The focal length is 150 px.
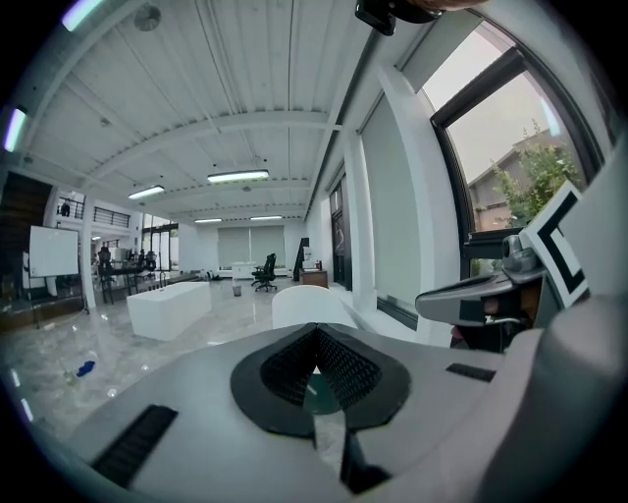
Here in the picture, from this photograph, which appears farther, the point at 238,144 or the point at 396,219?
the point at 238,144

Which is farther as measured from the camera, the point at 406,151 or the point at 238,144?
the point at 238,144

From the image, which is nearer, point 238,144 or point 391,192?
point 391,192

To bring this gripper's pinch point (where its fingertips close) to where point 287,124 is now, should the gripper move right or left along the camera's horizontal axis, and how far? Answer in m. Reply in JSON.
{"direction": "left", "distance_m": 0.387}

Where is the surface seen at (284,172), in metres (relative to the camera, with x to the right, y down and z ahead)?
(-0.725, -1.740, 3.032)

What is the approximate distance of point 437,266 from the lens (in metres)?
0.59

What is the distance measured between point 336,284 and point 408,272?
79.94 inches

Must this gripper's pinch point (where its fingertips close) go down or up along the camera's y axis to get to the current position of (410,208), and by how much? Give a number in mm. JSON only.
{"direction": "up", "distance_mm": 352}

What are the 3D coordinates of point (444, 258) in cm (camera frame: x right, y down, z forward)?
(62.2, 3.9, 59.7)

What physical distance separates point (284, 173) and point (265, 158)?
663mm

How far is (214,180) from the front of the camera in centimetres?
234.9

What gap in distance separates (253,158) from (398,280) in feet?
9.79

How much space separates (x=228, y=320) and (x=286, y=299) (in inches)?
61.14

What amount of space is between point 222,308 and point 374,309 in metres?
2.85

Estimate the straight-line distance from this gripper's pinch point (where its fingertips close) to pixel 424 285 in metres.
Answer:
0.76

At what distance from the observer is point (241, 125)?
1429 millimetres

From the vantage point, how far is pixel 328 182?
9.805 ft

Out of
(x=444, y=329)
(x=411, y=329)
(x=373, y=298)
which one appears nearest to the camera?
(x=444, y=329)

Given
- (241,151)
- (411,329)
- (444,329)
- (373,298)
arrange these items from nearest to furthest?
1. (444,329)
2. (411,329)
3. (373,298)
4. (241,151)

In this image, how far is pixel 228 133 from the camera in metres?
1.66

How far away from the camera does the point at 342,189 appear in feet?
8.05

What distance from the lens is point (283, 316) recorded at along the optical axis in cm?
119.4

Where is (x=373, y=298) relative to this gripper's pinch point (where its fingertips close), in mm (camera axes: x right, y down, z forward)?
(592, 449, 1375)

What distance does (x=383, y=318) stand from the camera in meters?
1.26

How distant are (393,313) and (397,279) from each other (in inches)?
16.79

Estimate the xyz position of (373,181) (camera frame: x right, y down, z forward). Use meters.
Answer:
(0.581, -0.717, 1.396)

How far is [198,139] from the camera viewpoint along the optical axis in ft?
5.22
